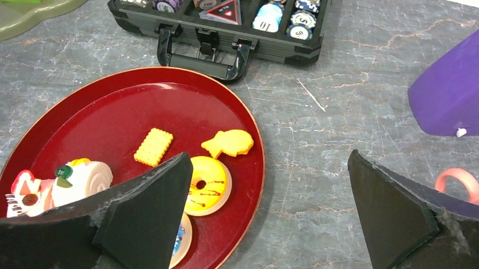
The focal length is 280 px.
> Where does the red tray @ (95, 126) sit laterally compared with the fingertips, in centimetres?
23.7 to the left
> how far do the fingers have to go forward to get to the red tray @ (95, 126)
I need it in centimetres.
15.6
